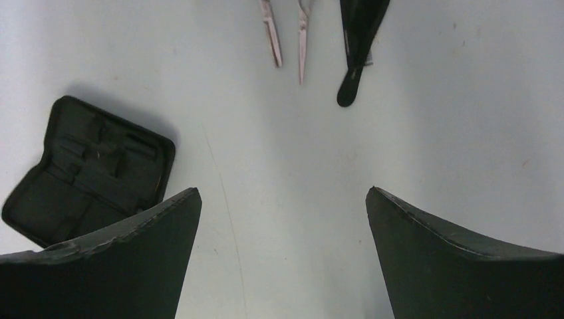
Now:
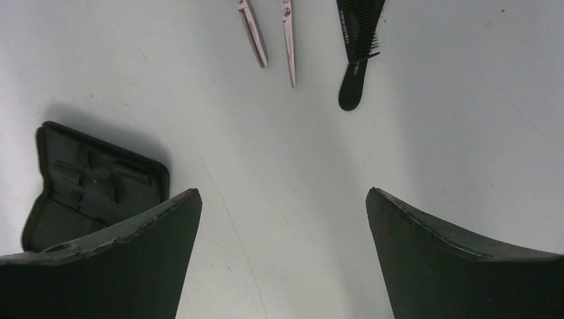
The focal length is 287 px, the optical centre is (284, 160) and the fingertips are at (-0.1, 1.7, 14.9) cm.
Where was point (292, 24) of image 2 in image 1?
[306, 36]
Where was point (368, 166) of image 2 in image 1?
[358, 156]
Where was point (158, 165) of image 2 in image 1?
[167, 141]
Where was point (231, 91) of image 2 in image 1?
[246, 84]
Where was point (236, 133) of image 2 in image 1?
[245, 120]
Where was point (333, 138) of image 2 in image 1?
[330, 129]
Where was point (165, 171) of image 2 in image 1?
[172, 148]
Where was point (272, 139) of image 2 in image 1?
[276, 127]
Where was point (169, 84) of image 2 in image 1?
[192, 74]
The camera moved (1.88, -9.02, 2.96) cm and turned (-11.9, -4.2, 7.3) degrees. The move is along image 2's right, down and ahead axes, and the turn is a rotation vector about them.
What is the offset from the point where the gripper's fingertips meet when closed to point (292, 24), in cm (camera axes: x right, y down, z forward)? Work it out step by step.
Same point in image 1: (306, 36)
Lens distortion: small
Corrected for the turn = (306, 36) rotated by (11.9, 4.2, -7.3) degrees = (309, -48)
Parallax in y = -48 − 24 = -72 px
Pixels from centre = -48 − 160 = -208 px
Depth = (focal length × move down − pixels from centre × move ahead) ÷ parallax = (287 × (-9.02) − (-208) × 2.96) ÷ (-72) = (-2588.74 − (-615.68)) ÷ (-72) = -1973.06 ÷ (-72) = 27.4 cm
Right of the camera = (x − centre x) × depth ÷ focal length = (292 − 284) × 27.4 ÷ 287 = 0.8 cm
Down from the camera = (y − centre y) × depth ÷ focal length = (24 − 160) × 27.4 ÷ 287 = -13.0 cm
From the fingertips = (right, down, depth) − fingertips = (0.8, -13.0, 27.4) − (-0.1, 1.7, 14.9) = (0.9, -14.7, 12.5) cm
Would closing now pinch that exact spot? no
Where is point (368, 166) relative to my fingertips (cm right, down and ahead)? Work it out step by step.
Same point in image 1: (358, 156)
Lens distortion: small
Corrected for the turn = (358, 156) rotated by (11.9, 4.2, -7.3) degrees = (378, 83)
Parallax in y = 83 − 166 = -83 px
Pixels from centre = 83 − 160 = -77 px
Depth = (focal length × move down − pixels from centre × move ahead) ÷ parallax = (287 × (-9.02) − (-77) × 2.96) ÷ (-83) = (-2588.74 − (-227.92)) ÷ (-83) = -2360.82 ÷ (-83) = 28.4 cm
Right of the camera = (x − centre x) × depth ÷ focal length = (368 − 284) × 28.4 ÷ 287 = 8.3 cm
Down from the camera = (y − centre y) × depth ÷ focal length = (166 − 160) × 28.4 ÷ 287 = 0.6 cm
From the fingertips = (right, down, depth) − fingertips = (8.3, 0.6, 28.4) − (-0.1, 1.7, 14.9) = (8.4, -1.1, 13.5) cm
Would closing now pinch that exact spot? no
